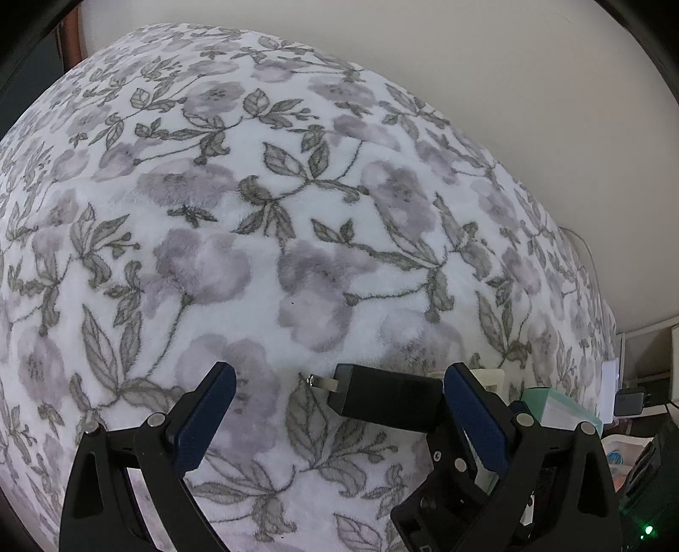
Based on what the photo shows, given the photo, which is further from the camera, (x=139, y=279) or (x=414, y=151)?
(x=414, y=151)

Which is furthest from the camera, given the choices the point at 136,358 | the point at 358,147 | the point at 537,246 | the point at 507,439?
the point at 537,246

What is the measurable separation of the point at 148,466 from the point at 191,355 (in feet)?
0.305

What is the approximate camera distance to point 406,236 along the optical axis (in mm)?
189

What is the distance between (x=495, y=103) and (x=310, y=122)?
256 millimetres

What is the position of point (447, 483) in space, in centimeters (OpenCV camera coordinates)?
(4.5, 7.8, 7.8)

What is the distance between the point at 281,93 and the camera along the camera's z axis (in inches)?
8.00

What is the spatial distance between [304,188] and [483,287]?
0.165 meters

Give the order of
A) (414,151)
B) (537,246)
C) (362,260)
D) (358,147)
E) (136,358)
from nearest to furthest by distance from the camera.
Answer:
1. (136,358)
2. (362,260)
3. (358,147)
4. (414,151)
5. (537,246)

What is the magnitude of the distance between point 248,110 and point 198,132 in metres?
0.052

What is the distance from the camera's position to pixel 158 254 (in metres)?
0.137

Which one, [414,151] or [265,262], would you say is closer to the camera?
[265,262]

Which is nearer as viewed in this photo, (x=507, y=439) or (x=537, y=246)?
(x=507, y=439)

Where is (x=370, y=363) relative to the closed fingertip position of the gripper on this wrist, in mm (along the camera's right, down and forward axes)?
(20, 10, 28)

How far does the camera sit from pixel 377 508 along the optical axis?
0.132 metres

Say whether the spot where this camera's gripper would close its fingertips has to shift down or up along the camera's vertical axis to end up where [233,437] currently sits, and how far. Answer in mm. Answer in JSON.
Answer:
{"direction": "down", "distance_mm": 49}

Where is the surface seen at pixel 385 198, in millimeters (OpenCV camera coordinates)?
(36, -73, 193)

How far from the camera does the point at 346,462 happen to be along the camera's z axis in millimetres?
137

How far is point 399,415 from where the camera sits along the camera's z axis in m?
0.117

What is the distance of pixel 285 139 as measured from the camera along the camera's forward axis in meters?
0.186

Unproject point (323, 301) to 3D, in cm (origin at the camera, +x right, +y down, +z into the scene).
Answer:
(-0.9, 0.6, 16.0)

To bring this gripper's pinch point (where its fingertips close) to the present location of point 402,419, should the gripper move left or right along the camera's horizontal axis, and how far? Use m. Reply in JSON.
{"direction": "right", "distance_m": 0.032}

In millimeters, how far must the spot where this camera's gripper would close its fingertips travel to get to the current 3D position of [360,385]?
18

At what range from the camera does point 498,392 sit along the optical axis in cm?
14.7

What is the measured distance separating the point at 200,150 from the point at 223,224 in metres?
0.079

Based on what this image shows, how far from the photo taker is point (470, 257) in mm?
203

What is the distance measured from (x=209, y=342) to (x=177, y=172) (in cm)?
12.9
